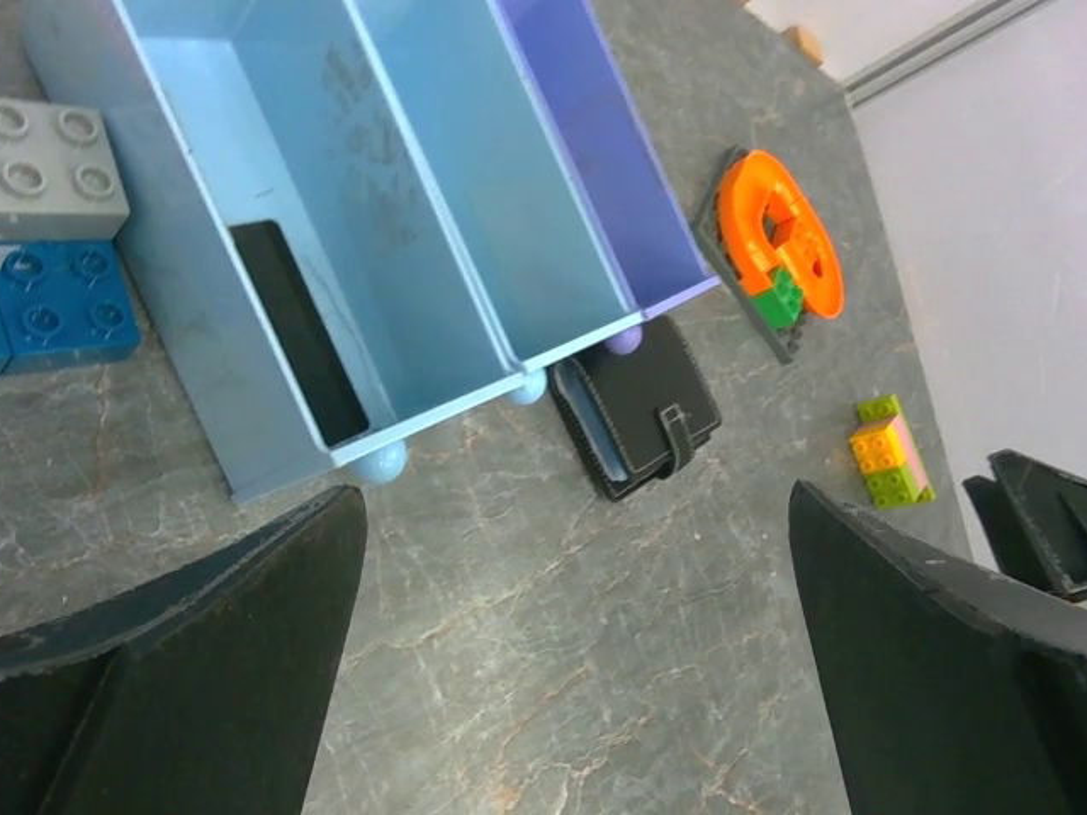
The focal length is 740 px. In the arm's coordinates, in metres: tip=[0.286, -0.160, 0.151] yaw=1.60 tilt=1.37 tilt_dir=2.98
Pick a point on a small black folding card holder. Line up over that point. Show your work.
Small black folding card holder: pixel (634, 399)
Where the gripper would land: (280, 590)
Error right in the image ≈ 0.152 m
Error up in the image ≈ 0.109 m
Image right, in the arm's axes = (cos(yaw), sin(yaw)) = (cos(1.60), sin(1.60)) = (-0.029, 1.000)
Image up, in the arm's axes = (-sin(yaw), cos(yaw)) = (-1.000, -0.029)
Move = error right · image right + error up · image up = 0.152 · (-0.029, 1.000) + 0.109 · (-1.000, -0.029) = (-0.113, 0.149) m
Target = tip + move = (0.286, -0.160) + (-0.113, 0.149) = (0.173, -0.011) m
Length of the move = √((-0.113)² + 0.149²) = 0.187 m
Lined up to begin with (within 0.02 m)? 0.187 ≥ 0.02, so no
